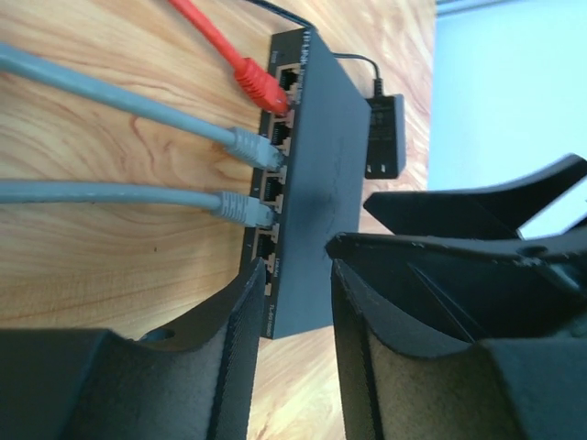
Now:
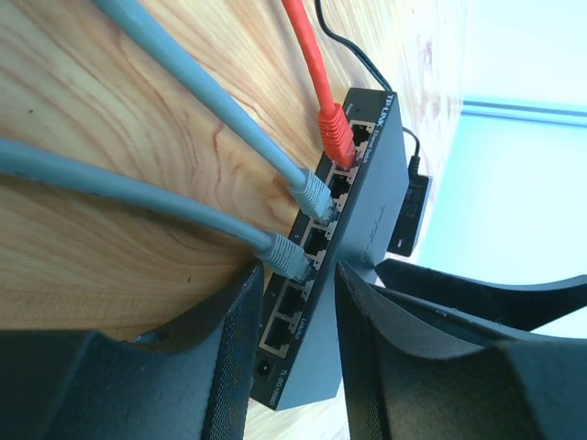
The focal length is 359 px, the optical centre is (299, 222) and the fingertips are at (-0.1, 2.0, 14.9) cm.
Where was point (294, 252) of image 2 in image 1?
[248, 203]
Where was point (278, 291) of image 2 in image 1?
[252, 241]
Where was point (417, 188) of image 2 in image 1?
[387, 110]
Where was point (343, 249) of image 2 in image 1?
[303, 189]
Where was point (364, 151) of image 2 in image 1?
[295, 93]
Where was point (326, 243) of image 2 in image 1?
[282, 187]
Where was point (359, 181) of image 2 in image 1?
[298, 123]
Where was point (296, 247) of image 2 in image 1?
[249, 199]
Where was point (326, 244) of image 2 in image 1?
[282, 188]
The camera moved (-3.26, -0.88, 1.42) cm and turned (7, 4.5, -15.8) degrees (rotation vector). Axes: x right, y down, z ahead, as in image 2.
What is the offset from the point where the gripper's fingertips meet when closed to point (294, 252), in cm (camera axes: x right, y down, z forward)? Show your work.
Match in image 1: (248, 203)
Lens distortion: small
With the camera's turn undone = (248, 203) rotated by (-7, -4.5, 15.8) degrees = (220, 229)
Shift in x = 220 - 294 = -74 px
Pixels from centre = 220 - 299 = -79 px
Depth = (focal length × move right - pixels from centre × move ahead) / shift = (359 × (-3.26) - (-79) × 1.42) / (-74) = (-1170.34 - (-112.18)) / (-74) = -1058.16 / (-74) = 14.3 cm
Right of the camera = (x - centre x) × depth / focal length = (294 - 299) × 14.3 / 359 = -0.2 cm
Down from the camera = (y - centre y) × depth / focal length = (252 - 222) × 14.3 / 359 = 1.2 cm
From the fingertips = (right, down, depth) - fingertips = (-0.2, 1.2, 14.3) - (-0.1, 2.0, 14.9) = (-0.1, -0.8, -0.6) cm
Is that point where the fingertips would close? maybe
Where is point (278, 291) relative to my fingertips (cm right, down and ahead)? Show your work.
Match in image 1: (252, 241)
Lens distortion: small
With the camera's turn undone = (252, 241) rotated by (-7, -4.5, 15.8) degrees = (213, 268)
Shift in x = 213 - 278 = -65 px
Pixels from centre = 213 - 299 = -86 px
Depth = (focal length × move right - pixels from centre × move ahead) / shift = (359 × (-3.26) - (-86) × 1.42) / (-65) = (-1170.34 - (-122.12)) / (-65) = -1048.22 / (-65) = 16.1 cm
Right of the camera = (x - centre x) × depth / focal length = (278 - 299) × 16.1 / 359 = -0.9 cm
Down from the camera = (y - centre y) × depth / focal length = (291 - 222) × 16.1 / 359 = 3.1 cm
From the fingertips = (right, down, depth) - fingertips = (-0.9, 3.1, 16.1) - (-0.1, 2.0, 14.9) = (-0.8, 1.1, 1.2) cm
Is that point where the fingertips would close? maybe
